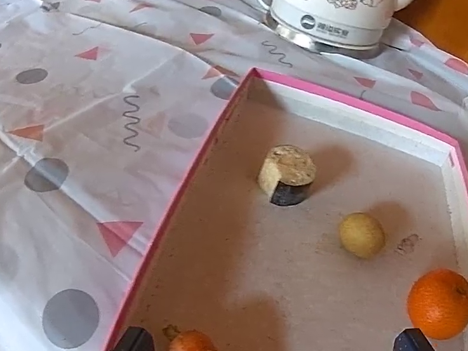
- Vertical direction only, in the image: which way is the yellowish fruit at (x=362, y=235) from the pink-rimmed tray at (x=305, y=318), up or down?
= up
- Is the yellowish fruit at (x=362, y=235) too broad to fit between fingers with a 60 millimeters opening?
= no
